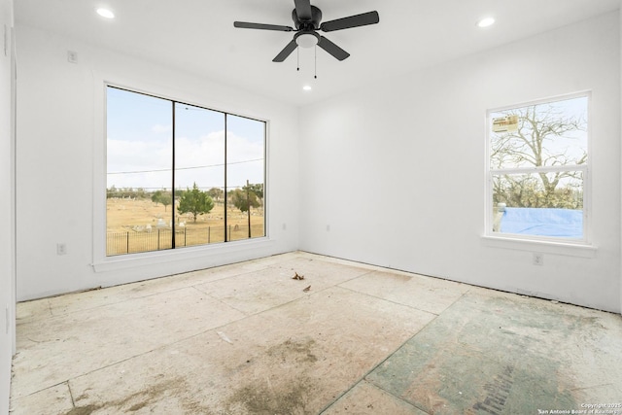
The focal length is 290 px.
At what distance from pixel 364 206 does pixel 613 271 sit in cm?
308

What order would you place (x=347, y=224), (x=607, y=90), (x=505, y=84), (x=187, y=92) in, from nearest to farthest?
(x=607, y=90), (x=505, y=84), (x=187, y=92), (x=347, y=224)

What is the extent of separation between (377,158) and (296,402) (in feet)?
12.9

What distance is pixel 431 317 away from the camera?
286cm

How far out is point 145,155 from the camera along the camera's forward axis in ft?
13.8

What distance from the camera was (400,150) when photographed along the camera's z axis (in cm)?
459

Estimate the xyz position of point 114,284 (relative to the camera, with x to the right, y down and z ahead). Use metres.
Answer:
(-2.56, 1.00, 3.80)

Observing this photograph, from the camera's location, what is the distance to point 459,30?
10.8ft

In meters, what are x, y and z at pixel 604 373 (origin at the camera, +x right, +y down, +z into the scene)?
(1.97, 1.11, 1.96)

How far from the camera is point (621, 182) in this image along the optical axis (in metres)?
2.91

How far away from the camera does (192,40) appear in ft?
11.6

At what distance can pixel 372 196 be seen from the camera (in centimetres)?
496

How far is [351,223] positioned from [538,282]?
9.05 ft

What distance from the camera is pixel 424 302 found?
10.6ft

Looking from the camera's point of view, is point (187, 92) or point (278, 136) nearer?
point (187, 92)

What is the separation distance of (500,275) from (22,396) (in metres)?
4.52

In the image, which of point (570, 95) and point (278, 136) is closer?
point (570, 95)

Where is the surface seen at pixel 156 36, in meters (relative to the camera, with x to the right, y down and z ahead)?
(-1.82, -2.02, 3.45)

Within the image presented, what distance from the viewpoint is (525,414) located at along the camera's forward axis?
5.26 feet

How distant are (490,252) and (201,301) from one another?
359 centimetres

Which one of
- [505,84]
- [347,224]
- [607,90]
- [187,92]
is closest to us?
[607,90]

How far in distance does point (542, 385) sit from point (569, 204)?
2.38m

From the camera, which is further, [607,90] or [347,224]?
[347,224]
